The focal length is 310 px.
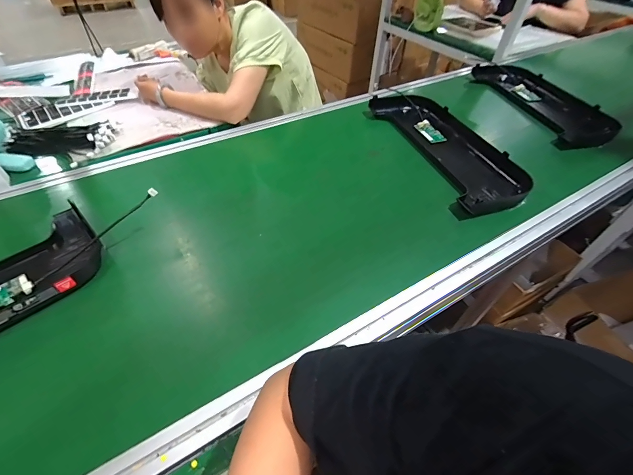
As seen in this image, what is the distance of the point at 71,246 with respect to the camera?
0.597 m

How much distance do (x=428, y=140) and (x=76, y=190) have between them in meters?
0.873

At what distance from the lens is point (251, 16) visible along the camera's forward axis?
81.4cm

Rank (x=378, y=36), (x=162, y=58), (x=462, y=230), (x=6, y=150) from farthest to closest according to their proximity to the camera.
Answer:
(x=378, y=36)
(x=162, y=58)
(x=6, y=150)
(x=462, y=230)

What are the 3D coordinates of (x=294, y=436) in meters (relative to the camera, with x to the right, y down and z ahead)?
(-0.020, 0.178, 0.282)

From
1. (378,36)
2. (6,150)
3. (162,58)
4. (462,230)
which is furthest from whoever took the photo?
(378,36)

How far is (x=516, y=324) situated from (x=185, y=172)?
131.2cm

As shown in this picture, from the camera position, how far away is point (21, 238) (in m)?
0.612

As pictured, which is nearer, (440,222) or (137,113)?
(440,222)

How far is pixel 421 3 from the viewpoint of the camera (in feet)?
4.926

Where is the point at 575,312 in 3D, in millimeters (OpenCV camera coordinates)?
(957, 277, 1189)

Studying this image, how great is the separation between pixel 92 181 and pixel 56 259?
21.5 cm

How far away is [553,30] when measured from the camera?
1.641m

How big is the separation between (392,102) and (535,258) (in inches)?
27.88

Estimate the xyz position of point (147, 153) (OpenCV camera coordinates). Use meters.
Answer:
(-0.432, -0.213, 0.781)

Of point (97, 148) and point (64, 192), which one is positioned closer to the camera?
point (64, 192)

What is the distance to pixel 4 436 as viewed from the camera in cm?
40.8

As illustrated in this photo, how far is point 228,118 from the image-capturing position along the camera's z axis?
0.856m

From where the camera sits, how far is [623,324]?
125.8cm

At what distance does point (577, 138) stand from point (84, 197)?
1245 millimetres

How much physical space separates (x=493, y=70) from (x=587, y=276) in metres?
1.045

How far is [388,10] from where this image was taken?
1755 mm

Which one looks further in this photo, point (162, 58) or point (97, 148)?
point (162, 58)
